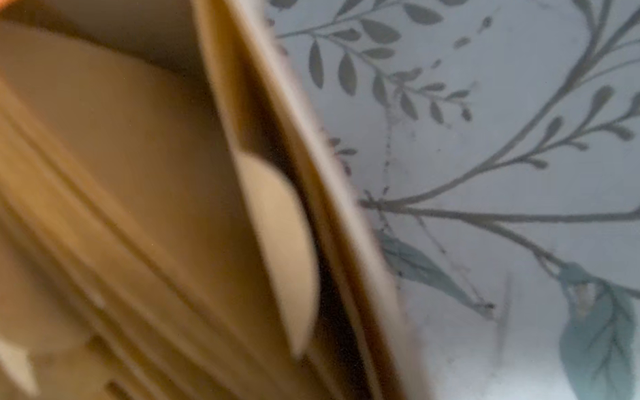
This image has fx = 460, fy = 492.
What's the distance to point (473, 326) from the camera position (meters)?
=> 0.134
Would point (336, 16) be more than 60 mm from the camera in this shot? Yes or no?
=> Yes.
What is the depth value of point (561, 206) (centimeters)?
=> 13.5
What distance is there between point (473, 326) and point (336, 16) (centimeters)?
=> 8.8
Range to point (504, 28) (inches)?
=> 5.5
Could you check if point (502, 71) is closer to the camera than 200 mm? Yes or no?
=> Yes.
